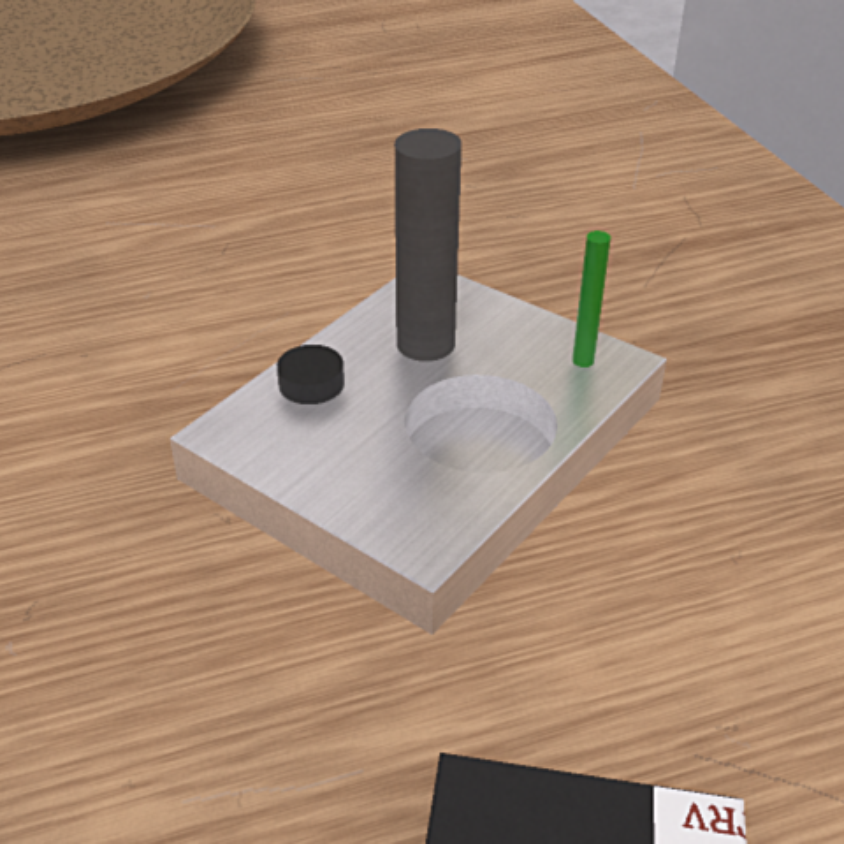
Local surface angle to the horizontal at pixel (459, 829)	0°
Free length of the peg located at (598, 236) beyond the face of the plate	4 centimetres
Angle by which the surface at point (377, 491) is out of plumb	90°
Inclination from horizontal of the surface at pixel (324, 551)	90°
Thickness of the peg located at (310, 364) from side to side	2 centimetres
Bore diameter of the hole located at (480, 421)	4 centimetres
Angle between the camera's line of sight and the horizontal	40°
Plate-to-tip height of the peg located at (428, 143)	6 centimetres
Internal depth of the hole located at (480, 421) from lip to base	1 centimetre
